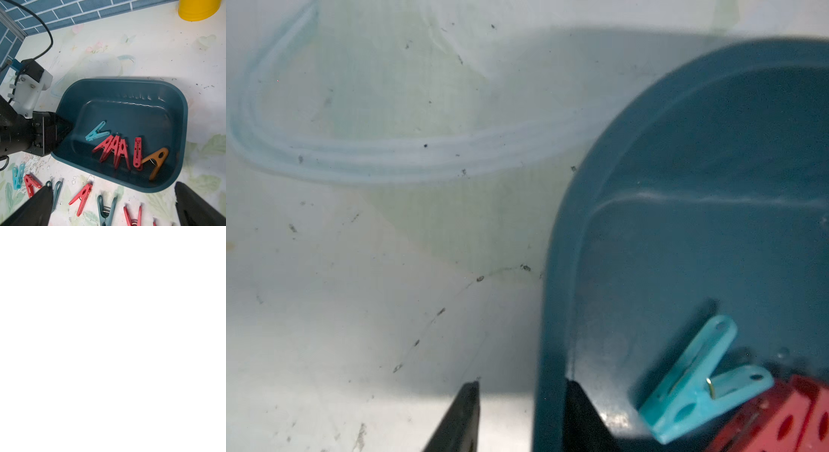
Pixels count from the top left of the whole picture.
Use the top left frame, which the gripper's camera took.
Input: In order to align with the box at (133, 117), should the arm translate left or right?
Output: right
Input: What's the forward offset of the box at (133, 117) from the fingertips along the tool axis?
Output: 7.4in
